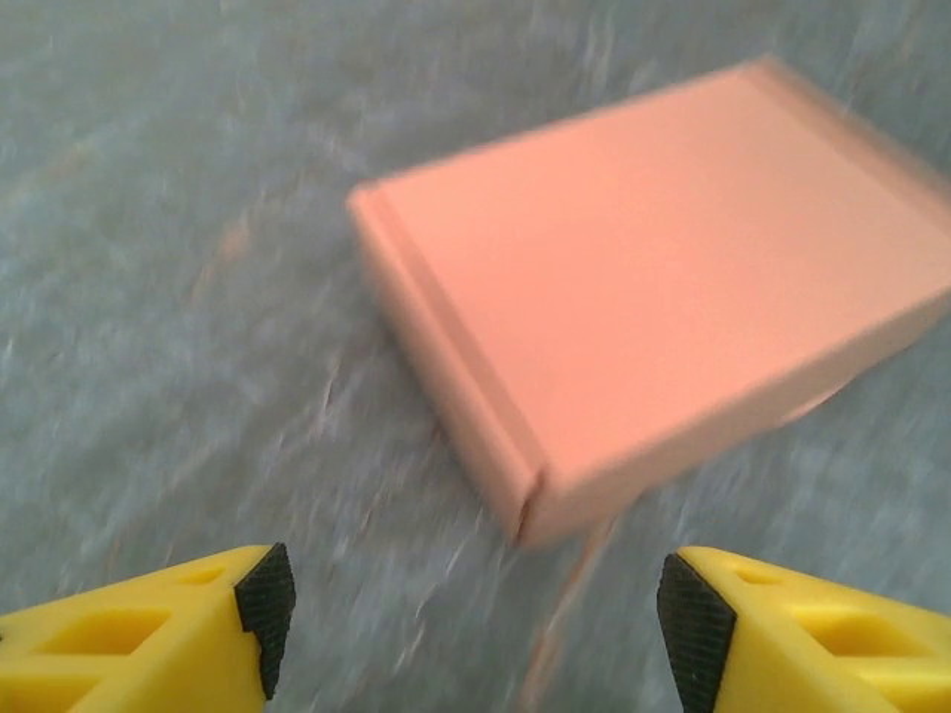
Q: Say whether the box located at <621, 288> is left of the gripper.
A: No.
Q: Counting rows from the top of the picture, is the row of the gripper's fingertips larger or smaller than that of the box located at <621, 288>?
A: Larger.
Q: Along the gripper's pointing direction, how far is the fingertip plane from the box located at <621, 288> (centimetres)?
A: 7cm.
